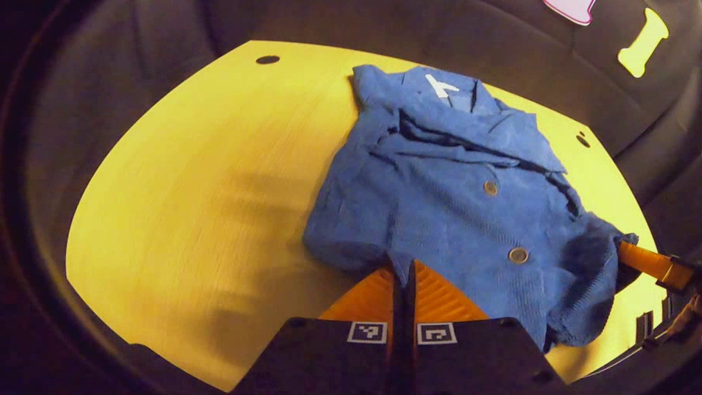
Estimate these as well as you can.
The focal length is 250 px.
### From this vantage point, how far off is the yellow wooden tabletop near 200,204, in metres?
0.219 m

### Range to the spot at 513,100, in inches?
18.8 in

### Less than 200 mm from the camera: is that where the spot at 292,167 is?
no

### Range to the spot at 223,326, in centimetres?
15.3 cm

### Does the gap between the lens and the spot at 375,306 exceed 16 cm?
no

